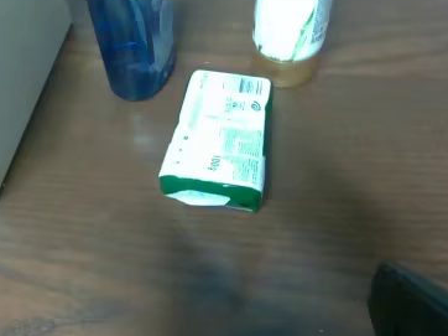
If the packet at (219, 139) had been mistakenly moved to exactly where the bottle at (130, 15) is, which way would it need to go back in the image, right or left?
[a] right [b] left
a
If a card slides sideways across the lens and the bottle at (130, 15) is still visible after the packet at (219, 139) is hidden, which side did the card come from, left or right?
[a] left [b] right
b
